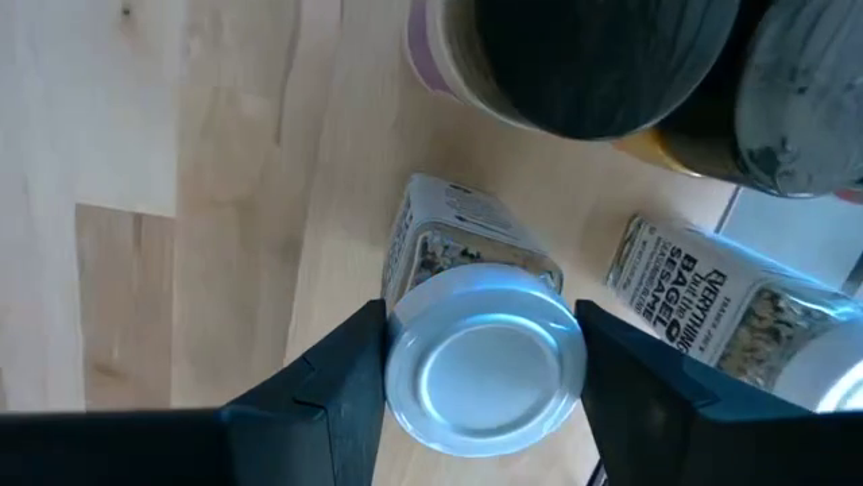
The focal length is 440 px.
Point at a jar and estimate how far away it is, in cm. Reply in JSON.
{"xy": [730, 305], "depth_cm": 15.4}
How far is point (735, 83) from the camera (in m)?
0.08
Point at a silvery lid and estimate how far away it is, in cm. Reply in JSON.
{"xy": [487, 363], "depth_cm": 9.0}
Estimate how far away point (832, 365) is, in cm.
11.9
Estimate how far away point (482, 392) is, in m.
0.09
